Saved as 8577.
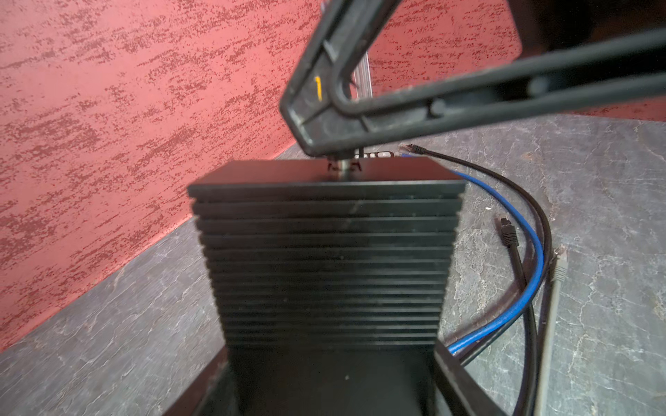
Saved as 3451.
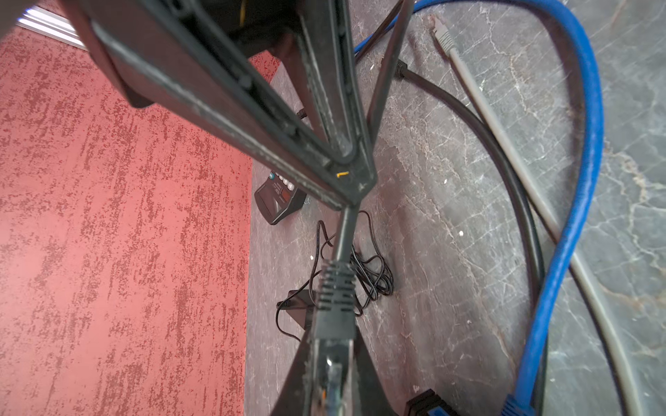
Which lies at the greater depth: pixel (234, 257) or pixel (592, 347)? Pixel (234, 257).
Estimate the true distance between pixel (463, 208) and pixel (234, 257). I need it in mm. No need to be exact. 520 mm.
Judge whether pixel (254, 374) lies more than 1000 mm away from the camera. No.
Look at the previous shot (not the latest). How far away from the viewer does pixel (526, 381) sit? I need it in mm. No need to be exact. 184 mm.
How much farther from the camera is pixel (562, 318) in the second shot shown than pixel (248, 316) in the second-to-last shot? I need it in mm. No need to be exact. 45 mm.
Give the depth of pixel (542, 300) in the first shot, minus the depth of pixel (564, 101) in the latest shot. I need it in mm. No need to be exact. 93 mm.
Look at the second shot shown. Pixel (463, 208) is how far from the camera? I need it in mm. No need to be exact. 165 mm.
